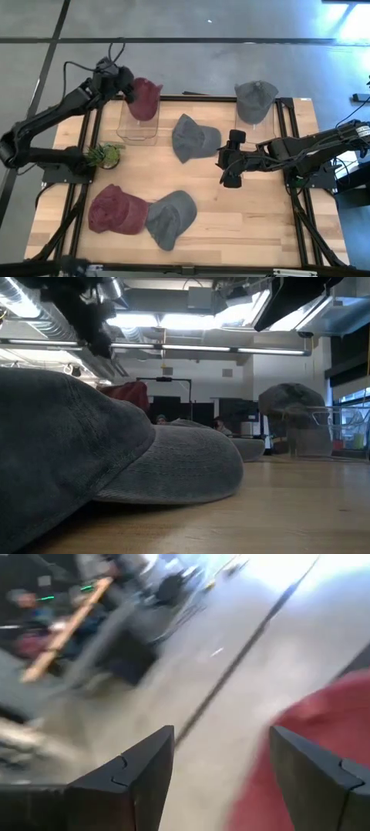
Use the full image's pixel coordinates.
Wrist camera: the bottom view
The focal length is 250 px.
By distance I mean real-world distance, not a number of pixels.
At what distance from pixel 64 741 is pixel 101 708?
0.675 meters

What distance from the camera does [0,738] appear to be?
2831 mm

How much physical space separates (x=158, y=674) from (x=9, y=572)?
84.60 inches

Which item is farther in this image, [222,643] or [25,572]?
[25,572]

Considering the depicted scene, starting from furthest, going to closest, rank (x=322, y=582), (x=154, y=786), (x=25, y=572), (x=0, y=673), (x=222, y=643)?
(x=0, y=673) > (x=25, y=572) > (x=222, y=643) > (x=322, y=582) > (x=154, y=786)

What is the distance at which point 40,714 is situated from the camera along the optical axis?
142.71 inches

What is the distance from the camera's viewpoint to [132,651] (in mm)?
2561

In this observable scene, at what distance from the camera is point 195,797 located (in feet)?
5.207

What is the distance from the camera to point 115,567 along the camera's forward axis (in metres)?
2.728

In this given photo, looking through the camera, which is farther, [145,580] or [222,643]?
[145,580]

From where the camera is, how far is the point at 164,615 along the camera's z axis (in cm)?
304.2

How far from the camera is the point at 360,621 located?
1.391 m

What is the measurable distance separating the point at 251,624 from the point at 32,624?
7.258ft

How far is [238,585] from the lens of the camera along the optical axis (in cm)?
239.3

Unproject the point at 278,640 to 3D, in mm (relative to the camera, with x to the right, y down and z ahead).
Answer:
(670, -377, 1750)

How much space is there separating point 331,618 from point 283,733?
1.764 m

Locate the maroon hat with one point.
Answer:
[357,723]

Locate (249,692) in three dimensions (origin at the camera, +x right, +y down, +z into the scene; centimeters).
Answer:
(44.7, 0.3, 171.0)
